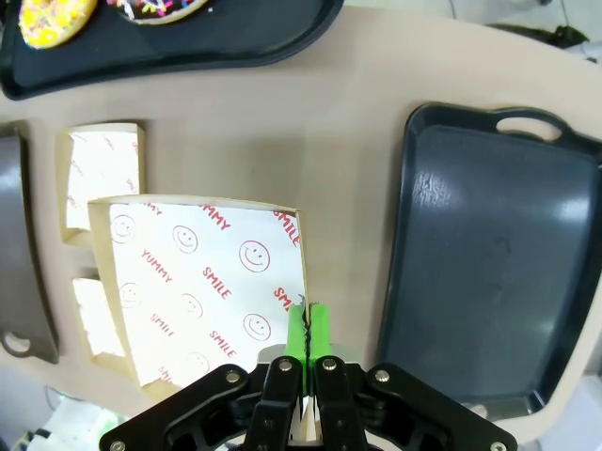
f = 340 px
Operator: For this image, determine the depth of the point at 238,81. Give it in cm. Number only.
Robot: 32.1
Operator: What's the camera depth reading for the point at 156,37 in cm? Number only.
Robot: 30.7
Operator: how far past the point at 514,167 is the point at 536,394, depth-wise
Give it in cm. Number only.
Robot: 7.2
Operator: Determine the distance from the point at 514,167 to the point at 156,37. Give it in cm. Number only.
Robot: 41.3
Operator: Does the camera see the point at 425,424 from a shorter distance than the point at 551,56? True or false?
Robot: True
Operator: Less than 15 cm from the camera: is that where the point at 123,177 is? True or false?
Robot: False
